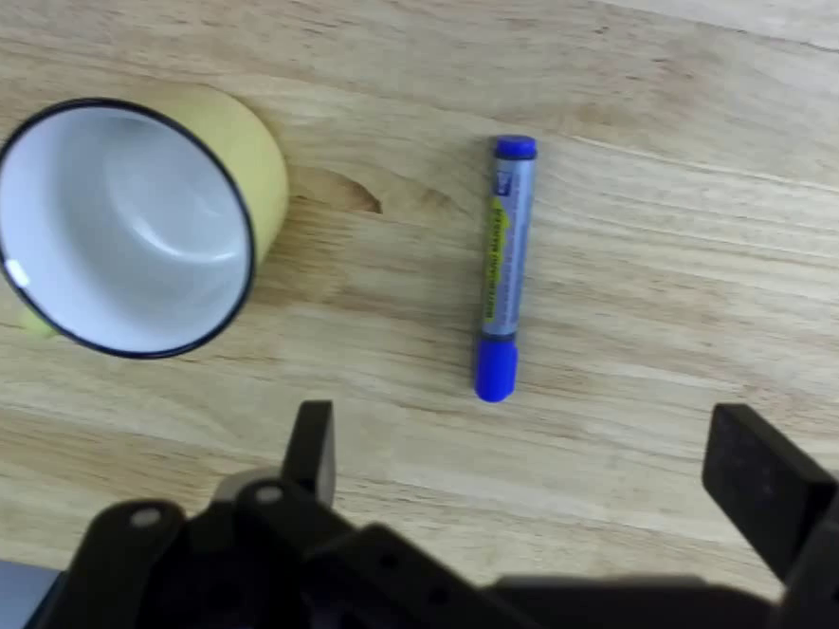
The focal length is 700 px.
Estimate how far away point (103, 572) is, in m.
0.095
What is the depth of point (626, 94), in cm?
29.2
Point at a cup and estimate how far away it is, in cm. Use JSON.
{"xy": [119, 227], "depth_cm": 32.1}
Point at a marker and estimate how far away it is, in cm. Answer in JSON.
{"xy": [505, 266], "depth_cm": 31.3}
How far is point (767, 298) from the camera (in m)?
0.328
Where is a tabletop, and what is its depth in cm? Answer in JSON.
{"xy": [809, 286], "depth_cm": 32.3}
